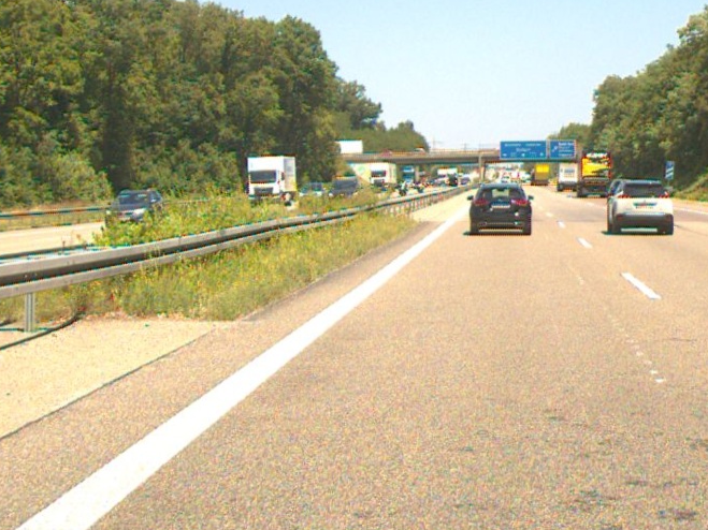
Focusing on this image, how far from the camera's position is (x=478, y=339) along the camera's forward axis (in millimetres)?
16674

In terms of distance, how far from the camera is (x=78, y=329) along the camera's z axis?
59.3 ft

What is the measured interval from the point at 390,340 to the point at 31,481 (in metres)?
7.75

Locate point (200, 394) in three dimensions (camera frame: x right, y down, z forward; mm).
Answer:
(-1075, 866, 12559)

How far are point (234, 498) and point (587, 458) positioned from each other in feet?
6.88

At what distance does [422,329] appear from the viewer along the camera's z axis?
17.9 metres

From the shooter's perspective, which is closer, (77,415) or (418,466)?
(418,466)

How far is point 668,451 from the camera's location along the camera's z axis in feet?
32.2

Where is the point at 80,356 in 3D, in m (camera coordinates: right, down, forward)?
(-2.34, 0.75, 15.38)

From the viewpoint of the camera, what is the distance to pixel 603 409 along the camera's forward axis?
1164 centimetres

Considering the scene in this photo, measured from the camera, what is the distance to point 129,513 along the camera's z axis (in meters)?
8.04

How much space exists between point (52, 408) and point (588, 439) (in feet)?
12.4

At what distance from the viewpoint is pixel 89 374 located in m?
13.9

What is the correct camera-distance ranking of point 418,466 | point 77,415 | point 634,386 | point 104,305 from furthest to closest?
point 104,305 > point 634,386 > point 77,415 > point 418,466

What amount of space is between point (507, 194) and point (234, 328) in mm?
29814

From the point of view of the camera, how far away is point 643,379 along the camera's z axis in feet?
43.6

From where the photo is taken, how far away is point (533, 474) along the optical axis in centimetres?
918

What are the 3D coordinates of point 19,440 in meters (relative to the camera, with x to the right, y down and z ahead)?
(-1.92, 0.97, 10.44)

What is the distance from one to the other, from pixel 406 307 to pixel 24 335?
5060mm

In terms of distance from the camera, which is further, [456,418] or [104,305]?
[104,305]

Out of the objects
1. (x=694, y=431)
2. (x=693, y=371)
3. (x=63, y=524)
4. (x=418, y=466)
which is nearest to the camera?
(x=63, y=524)

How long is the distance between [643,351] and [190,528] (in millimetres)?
8586

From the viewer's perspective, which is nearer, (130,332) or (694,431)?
(694,431)
